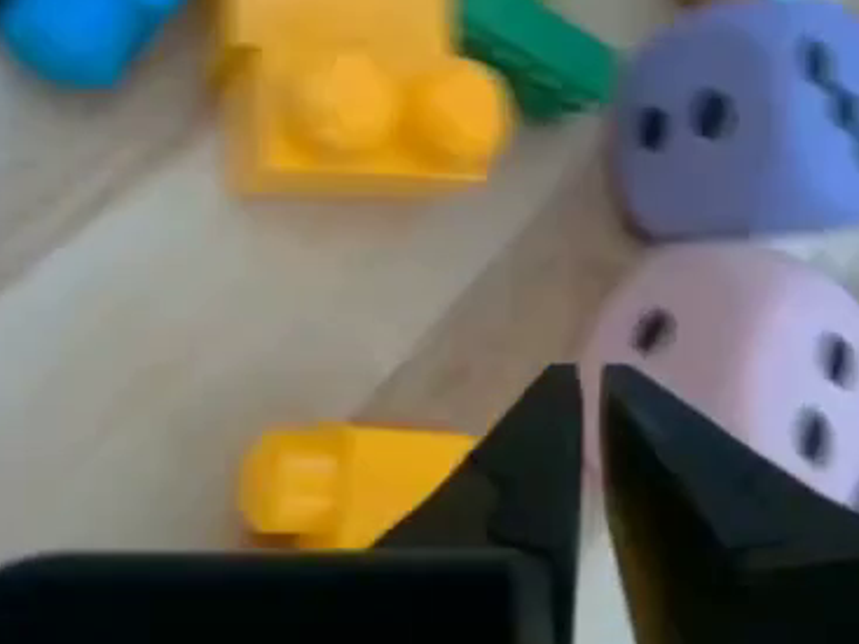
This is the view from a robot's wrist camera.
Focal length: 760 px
[request] To point the jaws dead-on at the yellow block seen at (338, 485), how much should they move horizontally and vertically in the gripper's frame?
[reply] Left: 58 mm; down: 62 mm
[request] How far in the gripper's pointing direction does the yellow block seen at (338, 485) lie beyond the fingertips?
[reply] 64 mm
